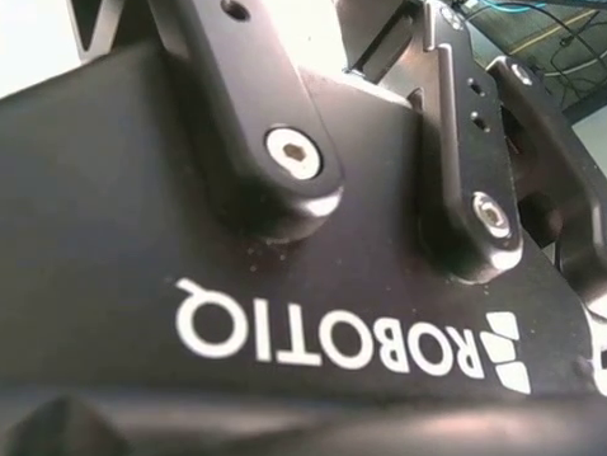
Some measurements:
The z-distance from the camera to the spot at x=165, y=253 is 69mm.
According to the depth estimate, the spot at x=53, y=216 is 65mm from the camera.
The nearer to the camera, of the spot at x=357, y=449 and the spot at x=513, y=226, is the spot at x=357, y=449.
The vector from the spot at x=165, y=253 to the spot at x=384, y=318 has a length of 34mm.
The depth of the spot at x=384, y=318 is 79mm.
